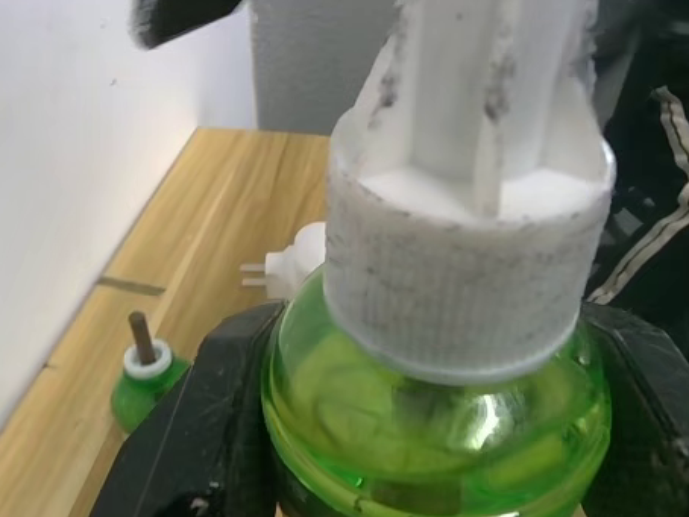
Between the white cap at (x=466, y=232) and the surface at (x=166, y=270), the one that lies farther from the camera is the surface at (x=166, y=270).
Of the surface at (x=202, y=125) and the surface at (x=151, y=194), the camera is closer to the surface at (x=151, y=194).
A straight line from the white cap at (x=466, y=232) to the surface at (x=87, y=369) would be 34cm long.
